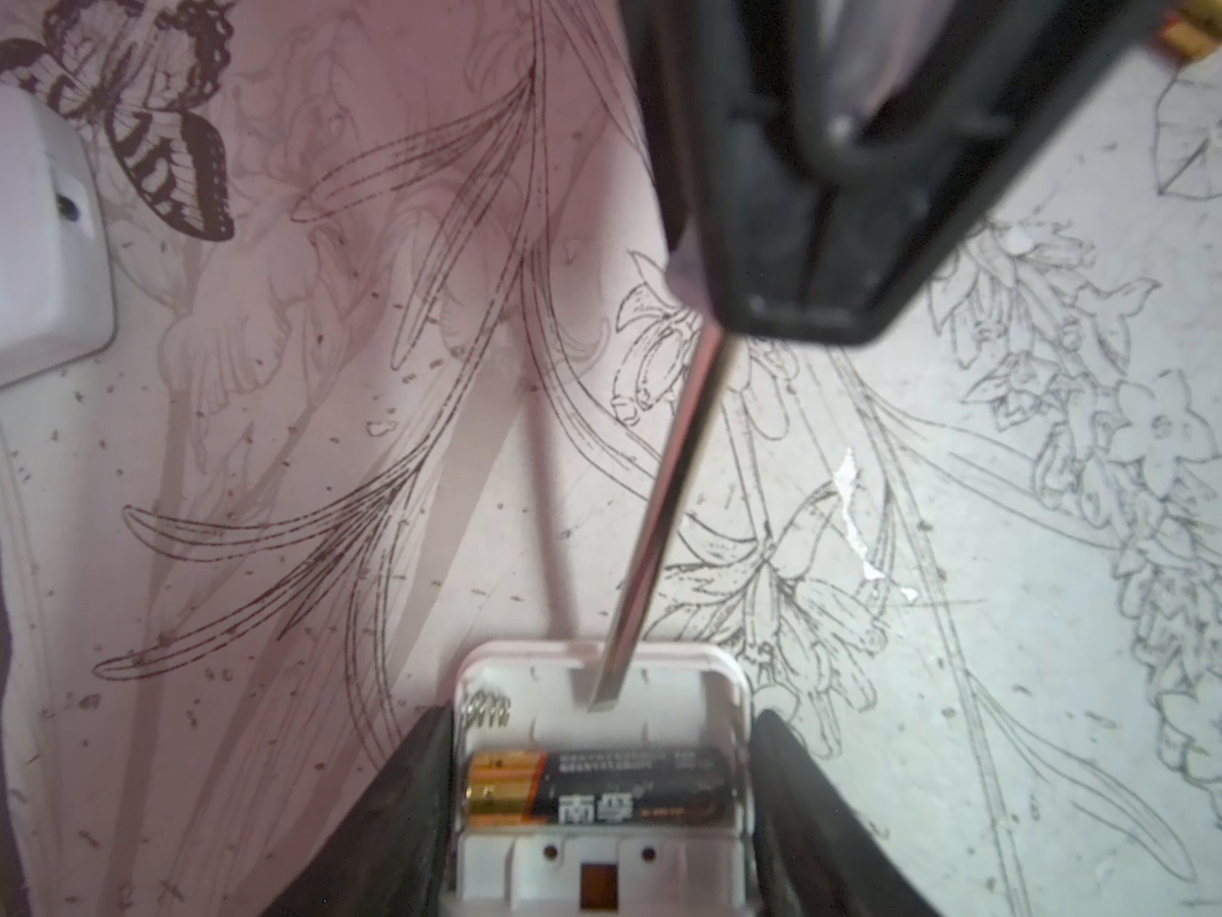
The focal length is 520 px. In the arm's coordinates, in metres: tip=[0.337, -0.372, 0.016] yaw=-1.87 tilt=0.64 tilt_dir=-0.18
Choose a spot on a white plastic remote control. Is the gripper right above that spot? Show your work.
White plastic remote control: at (686, 683)
Where the gripper would land: (593, 746)
Error right in the picture ≈ 0.018 m
Error up in the picture ≈ 0.009 m
Picture right, in the arm's axes = (cos(yaw), sin(yaw)) = (cos(-1.87), sin(-1.87)) = (-0.295, -0.956)
Picture up, in the arm's axes = (-sin(yaw), cos(yaw)) = (0.956, -0.295)
Move = error right × picture right + error up × picture up = 0.018 × (-0.295, -0.956) + 0.009 × (0.956, -0.295) = (0.003, -0.020) m
Goal = tip + move = (0.337, -0.372) + (0.003, -0.020) = (0.340, -0.392) m
Distance to move = √(0.003² + (-0.020)²) = 0.02022 m
Lined up (within 0.02 m)? 0.02022 ≥ 0.02, so no
